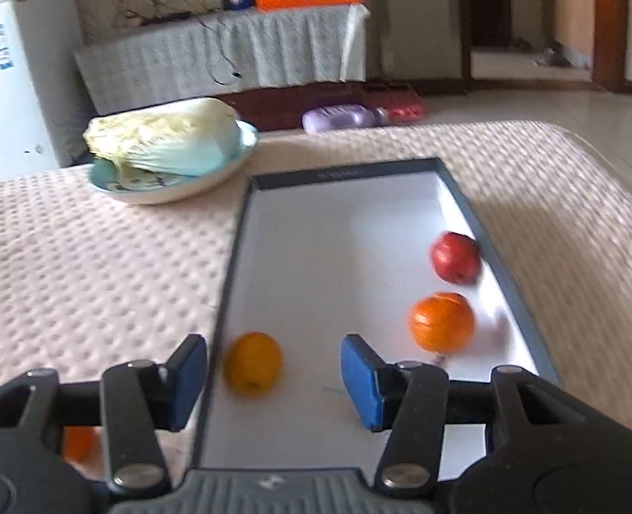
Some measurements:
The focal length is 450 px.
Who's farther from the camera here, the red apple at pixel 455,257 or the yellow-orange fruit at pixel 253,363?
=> The red apple
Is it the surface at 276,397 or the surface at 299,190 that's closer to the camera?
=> The surface at 276,397
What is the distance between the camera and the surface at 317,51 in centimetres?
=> 161.7 cm
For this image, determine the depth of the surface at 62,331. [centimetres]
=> 31.2 cm
